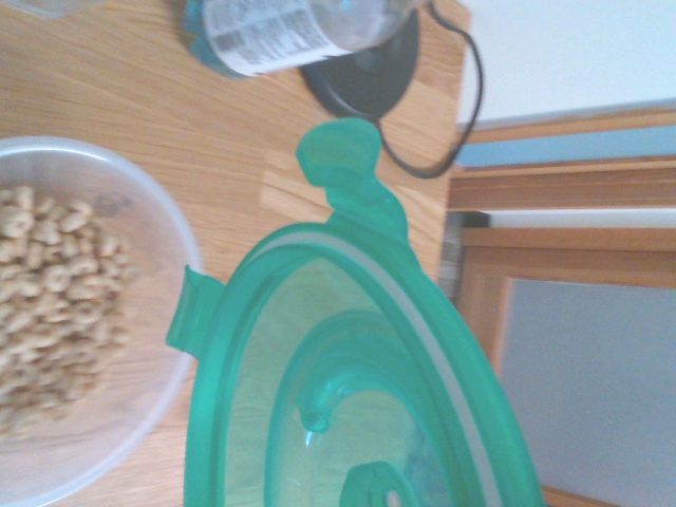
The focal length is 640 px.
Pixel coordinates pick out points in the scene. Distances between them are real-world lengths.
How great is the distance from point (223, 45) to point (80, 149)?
0.416 ft

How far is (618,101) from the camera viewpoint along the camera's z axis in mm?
895

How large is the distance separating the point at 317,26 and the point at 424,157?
291mm

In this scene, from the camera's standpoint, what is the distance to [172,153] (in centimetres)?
41.5

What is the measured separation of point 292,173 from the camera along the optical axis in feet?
1.609

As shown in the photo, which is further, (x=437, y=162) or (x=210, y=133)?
(x=437, y=162)

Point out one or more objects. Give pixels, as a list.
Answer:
- lid (359, 391)
- food container (75, 306)

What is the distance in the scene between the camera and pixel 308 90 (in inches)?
19.57

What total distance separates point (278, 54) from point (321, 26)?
4.0cm

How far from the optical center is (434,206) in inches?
24.89

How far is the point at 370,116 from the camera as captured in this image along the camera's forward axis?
1.742ft

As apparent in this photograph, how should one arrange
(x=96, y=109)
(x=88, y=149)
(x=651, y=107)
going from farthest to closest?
1. (x=651, y=107)
2. (x=96, y=109)
3. (x=88, y=149)

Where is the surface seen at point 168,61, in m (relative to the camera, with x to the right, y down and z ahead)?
(-0.108, -0.118, 0.408)

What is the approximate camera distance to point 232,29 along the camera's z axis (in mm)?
372

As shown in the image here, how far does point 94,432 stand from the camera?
1.148 ft

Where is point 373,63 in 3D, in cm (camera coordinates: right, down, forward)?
(2.7, -15.1, 52.6)

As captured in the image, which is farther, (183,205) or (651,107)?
(651,107)

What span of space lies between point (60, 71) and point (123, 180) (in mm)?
91
